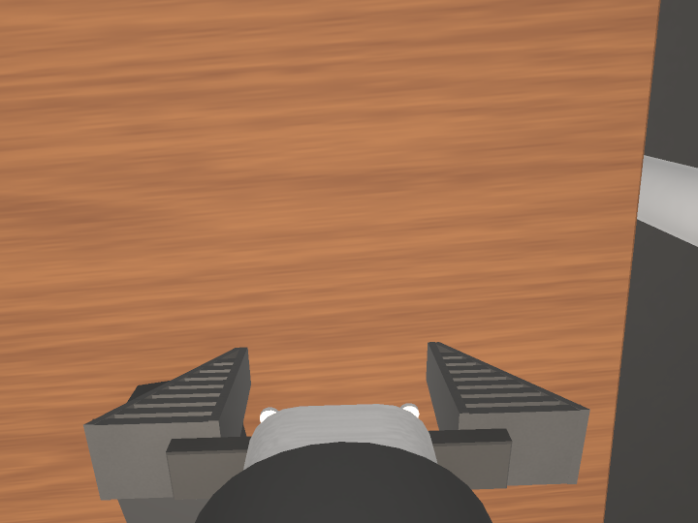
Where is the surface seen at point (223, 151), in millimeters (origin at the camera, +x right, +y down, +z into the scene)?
(-64, -56, 261)

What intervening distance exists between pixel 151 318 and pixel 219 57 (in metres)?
0.146

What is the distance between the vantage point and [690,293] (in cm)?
133.8

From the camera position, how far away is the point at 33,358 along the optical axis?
0.297m

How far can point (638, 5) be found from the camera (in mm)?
244

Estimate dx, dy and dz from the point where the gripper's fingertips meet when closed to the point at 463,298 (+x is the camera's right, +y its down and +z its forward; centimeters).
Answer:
(6.9, -1.5, 11.2)

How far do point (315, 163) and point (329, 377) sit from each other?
0.417 ft

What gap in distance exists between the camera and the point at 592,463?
33.4 centimetres

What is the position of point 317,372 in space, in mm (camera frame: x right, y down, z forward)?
(-19, 66, 306)

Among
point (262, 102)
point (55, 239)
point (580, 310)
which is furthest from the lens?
point (580, 310)

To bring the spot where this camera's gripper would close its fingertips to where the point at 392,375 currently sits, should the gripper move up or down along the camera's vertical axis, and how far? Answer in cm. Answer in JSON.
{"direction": "down", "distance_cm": 3.2}

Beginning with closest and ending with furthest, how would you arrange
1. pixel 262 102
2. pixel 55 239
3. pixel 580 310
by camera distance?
pixel 262 102 → pixel 55 239 → pixel 580 310

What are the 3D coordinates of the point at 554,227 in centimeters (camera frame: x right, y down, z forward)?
(11.2, -1.9, 28.0)

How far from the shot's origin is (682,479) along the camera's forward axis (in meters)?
1.543

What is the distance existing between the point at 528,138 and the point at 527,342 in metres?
0.119

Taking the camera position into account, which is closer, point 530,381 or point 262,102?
point 262,102

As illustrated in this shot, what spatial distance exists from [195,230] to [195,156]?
0.130 ft

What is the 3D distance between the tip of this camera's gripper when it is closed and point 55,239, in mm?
185

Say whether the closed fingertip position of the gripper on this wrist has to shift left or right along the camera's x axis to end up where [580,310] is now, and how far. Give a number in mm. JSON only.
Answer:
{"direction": "right", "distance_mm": 137}

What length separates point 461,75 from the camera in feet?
0.828

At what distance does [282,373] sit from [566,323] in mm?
169

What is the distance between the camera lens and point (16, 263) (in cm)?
27.8

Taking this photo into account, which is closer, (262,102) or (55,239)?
(262,102)

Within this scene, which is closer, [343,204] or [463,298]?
[343,204]

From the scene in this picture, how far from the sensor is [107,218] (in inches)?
10.67

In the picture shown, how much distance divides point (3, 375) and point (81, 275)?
0.083 meters

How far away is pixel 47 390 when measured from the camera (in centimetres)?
30.4
